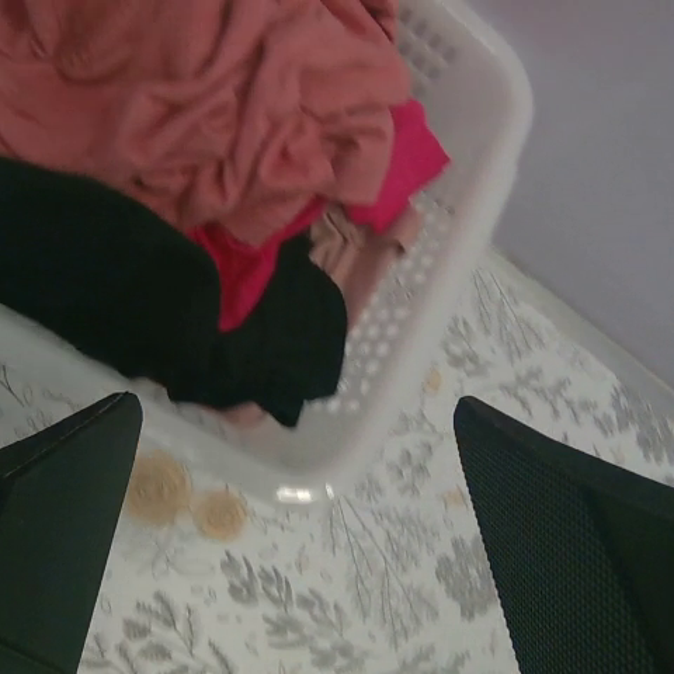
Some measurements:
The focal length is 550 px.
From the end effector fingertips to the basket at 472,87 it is 231mm.
